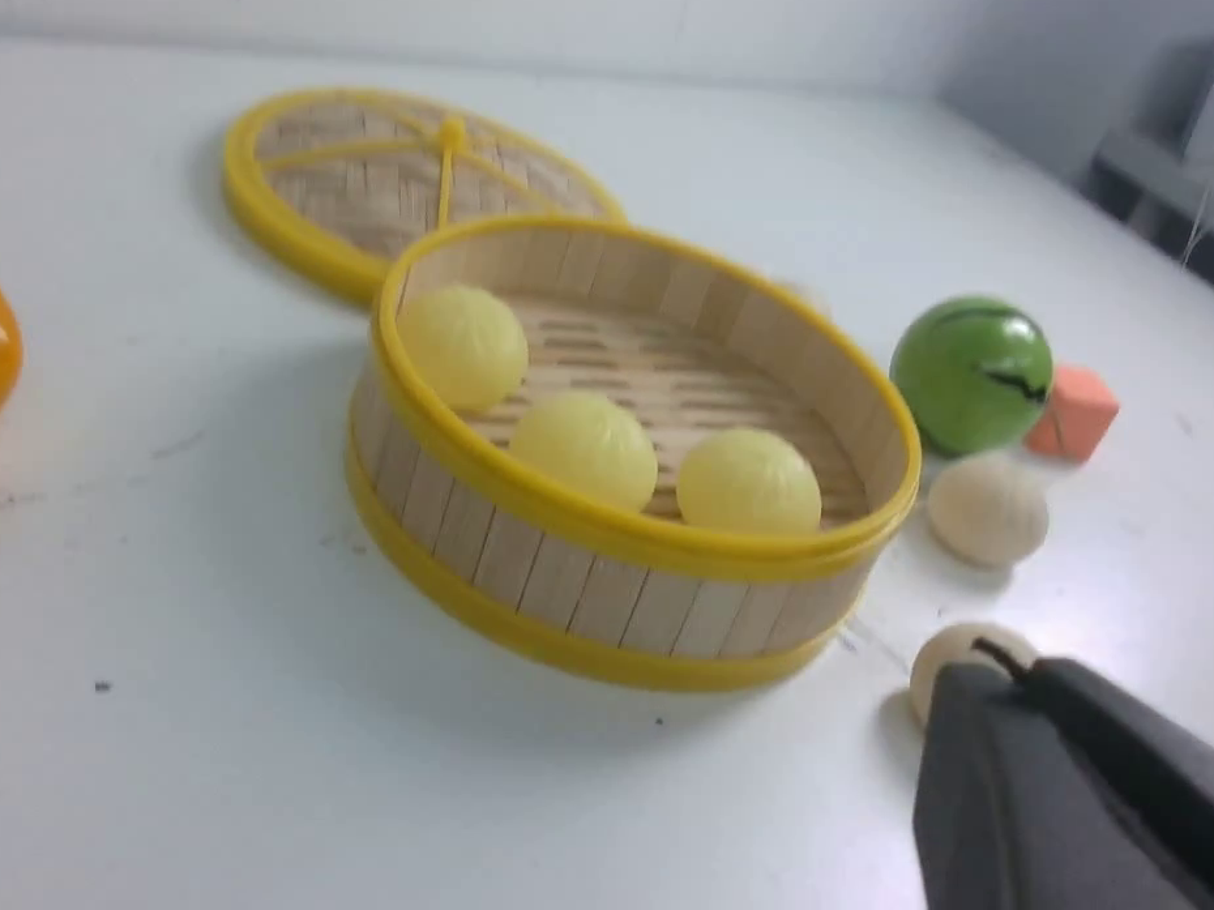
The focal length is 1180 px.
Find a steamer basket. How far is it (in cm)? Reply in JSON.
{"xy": [645, 601], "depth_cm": 39.2}
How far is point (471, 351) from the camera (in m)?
0.446
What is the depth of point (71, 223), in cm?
53.3
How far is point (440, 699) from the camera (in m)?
0.382
